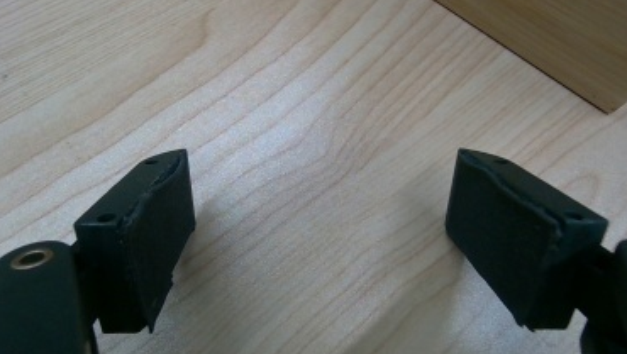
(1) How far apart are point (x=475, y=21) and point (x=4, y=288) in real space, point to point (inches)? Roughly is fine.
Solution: 6
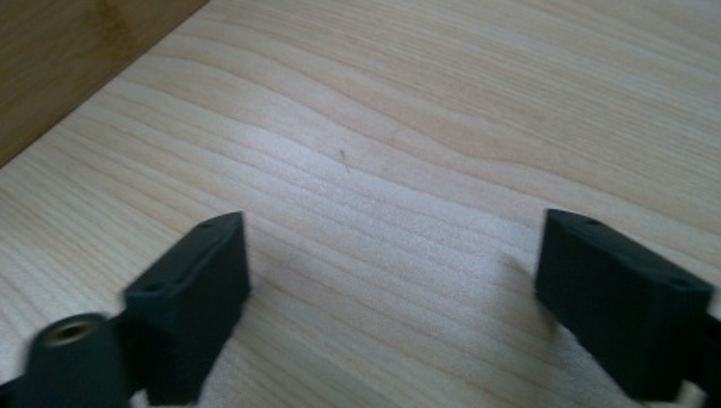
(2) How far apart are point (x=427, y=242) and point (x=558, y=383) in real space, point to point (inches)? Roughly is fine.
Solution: 2
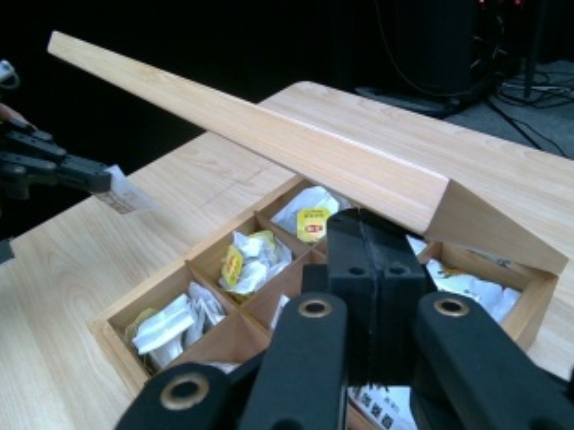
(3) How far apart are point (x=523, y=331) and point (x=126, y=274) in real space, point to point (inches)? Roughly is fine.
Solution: 15
